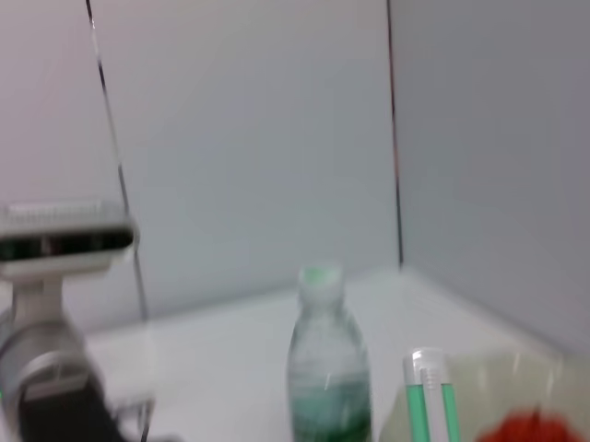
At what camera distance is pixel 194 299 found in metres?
0.820

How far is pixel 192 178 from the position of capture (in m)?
0.782

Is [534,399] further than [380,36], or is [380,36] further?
[380,36]

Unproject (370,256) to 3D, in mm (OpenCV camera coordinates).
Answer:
(110, 55, 888)

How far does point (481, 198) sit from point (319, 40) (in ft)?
1.051

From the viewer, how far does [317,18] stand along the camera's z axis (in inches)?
30.91

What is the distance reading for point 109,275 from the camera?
2.550ft

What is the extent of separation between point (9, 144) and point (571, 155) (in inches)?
25.47

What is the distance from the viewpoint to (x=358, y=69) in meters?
0.818

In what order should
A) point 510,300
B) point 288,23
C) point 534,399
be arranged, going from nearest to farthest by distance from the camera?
point 534,399 → point 510,300 → point 288,23

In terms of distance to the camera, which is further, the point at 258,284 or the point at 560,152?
the point at 258,284

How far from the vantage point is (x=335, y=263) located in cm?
87.3

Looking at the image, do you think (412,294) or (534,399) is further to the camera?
(412,294)

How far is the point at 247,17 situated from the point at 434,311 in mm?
476

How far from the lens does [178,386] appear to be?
63.8cm

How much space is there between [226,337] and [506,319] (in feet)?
1.175

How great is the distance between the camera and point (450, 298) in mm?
780

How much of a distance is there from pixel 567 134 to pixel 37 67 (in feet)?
2.009

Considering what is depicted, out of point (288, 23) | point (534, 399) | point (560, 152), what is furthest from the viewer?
point (288, 23)

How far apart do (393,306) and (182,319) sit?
1.015ft

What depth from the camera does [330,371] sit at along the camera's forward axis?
0.382m

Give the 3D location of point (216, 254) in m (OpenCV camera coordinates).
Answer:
(-0.124, 0.047, 0.815)

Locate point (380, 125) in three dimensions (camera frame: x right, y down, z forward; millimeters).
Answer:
(120, -147, 847)
